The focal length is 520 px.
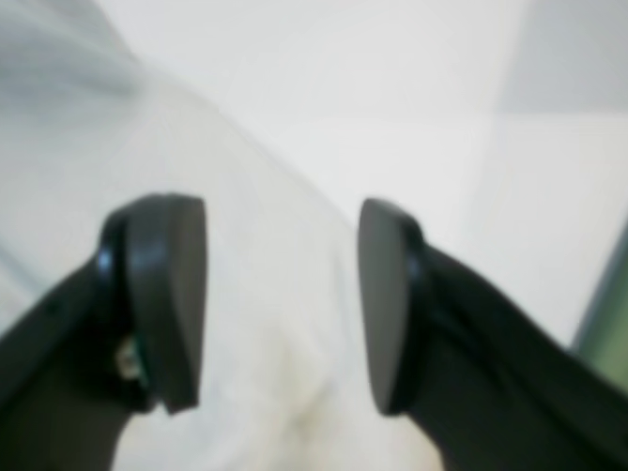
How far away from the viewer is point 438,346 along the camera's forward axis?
3.24 inches

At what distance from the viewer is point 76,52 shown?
188mm

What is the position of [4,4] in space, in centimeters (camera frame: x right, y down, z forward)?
(-10.9, -8.1, 17.9)

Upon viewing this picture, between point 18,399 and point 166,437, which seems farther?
point 166,437

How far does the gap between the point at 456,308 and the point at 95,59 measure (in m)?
0.169

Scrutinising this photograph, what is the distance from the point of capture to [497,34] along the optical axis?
24.7 centimetres

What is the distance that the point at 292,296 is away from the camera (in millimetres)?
226

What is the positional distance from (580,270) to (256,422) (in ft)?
0.607

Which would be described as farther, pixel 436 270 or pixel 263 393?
pixel 263 393

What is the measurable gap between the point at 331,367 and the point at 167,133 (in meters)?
0.125

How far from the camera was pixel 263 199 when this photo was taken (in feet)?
0.714

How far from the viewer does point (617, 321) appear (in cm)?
28.2

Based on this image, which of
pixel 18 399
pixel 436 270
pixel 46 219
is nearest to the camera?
pixel 18 399

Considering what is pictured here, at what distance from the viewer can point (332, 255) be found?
0.231m

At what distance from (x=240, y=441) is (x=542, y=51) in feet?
0.753

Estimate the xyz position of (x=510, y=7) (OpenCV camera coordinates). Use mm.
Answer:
(89, -103, 248)

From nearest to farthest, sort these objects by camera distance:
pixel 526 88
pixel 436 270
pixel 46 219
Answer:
1. pixel 436 270
2. pixel 46 219
3. pixel 526 88

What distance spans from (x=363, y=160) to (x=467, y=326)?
0.160m

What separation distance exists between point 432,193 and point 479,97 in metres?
0.049

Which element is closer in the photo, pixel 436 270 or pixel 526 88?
pixel 436 270

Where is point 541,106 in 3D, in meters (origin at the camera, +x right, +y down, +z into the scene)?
(0.108, -0.061, 0.259)

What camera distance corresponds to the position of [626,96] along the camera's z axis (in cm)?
27.5

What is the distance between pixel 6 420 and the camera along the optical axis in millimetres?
57
